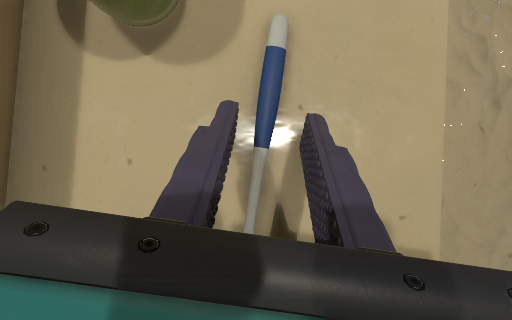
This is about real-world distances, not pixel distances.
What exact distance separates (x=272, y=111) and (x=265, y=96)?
1.1cm

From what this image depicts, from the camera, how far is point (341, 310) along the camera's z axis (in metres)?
0.064

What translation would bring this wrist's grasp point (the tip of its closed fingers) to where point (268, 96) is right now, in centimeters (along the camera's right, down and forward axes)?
(0.0, -2.2, 1.9)

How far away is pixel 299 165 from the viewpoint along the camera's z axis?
0.236m

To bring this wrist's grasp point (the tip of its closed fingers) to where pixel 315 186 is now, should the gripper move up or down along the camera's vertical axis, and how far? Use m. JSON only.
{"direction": "down", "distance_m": 0.033}

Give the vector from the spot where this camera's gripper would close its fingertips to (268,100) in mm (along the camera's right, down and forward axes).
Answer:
(0, -19, 19)

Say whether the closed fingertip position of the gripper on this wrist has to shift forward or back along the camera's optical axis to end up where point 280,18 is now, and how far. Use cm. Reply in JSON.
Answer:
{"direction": "forward", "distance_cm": 2.4}

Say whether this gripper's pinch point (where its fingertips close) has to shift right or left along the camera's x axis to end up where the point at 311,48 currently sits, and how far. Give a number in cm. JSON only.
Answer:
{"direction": "right", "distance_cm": 3.1}

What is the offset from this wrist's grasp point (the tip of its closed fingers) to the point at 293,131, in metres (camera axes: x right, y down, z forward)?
(0.018, 0.001, 0.030)

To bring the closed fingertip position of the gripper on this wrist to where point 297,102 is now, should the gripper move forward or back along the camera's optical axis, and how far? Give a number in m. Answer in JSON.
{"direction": "forward", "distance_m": 0.031}

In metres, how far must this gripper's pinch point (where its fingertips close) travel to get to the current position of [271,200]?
0.057

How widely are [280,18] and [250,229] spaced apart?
147 millimetres

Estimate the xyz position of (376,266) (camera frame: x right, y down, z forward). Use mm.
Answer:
(28, 24, 76)

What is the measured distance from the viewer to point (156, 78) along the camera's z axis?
23.5 centimetres

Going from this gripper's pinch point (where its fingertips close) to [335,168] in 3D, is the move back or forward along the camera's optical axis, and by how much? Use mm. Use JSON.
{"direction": "back", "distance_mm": 67}

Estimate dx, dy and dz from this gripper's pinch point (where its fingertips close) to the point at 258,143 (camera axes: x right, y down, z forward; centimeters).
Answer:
(-0.7, 1.0, 1.9)

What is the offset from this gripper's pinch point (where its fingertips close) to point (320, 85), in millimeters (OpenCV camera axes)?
(37, -32, 32)

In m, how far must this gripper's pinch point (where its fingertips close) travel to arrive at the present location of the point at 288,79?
0.050

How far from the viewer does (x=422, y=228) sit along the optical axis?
0.237 m
